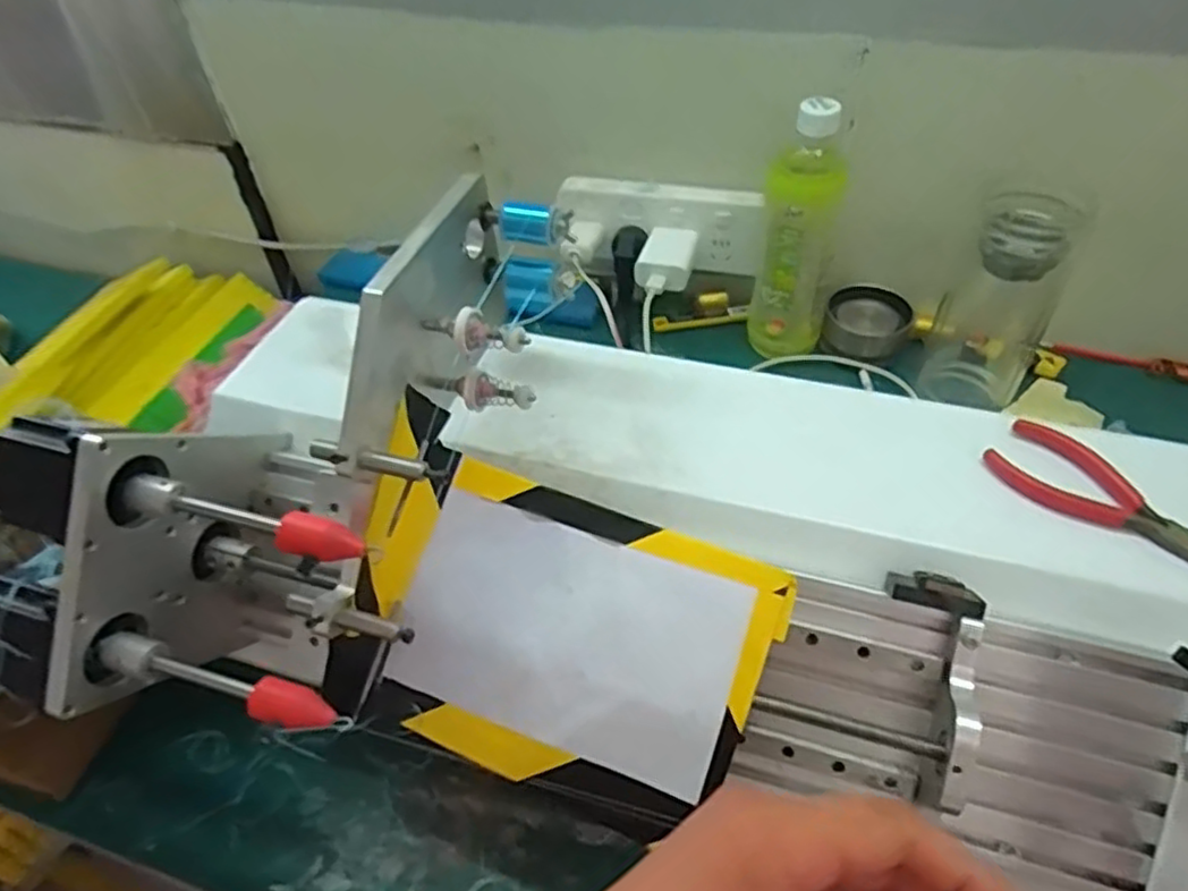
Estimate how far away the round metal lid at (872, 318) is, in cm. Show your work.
Edges: (822, 324), (913, 324)
Physical size ≈ 8.3 cm
Size in pixels = 913 - 822 = 91 px
Focal length ≈ 740 px
Depth = focal length * physical size / size in pixels = 740 * 8.3 / 91 = 67.5 cm
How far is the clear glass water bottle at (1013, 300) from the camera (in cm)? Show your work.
Edges: (1048, 192), (952, 404)
Physical size ≈ 18.3 cm
Size in pixels = sqrt((1048 - 952)^2 + (404 - 192)^2) = 233 px
Depth = focal length * physical size / size in pixels = 740 * 18.3 / 233 = 58.1 cm
